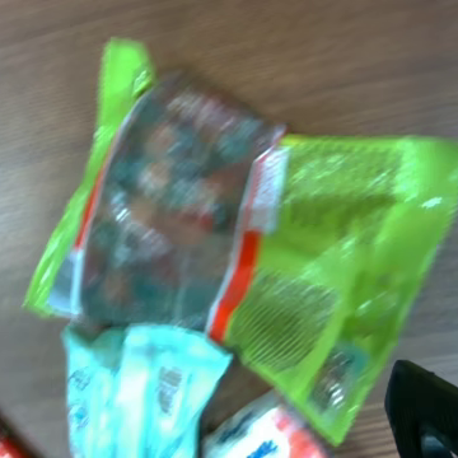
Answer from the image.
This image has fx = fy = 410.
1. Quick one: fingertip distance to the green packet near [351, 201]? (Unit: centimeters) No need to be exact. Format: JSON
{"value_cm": 12}
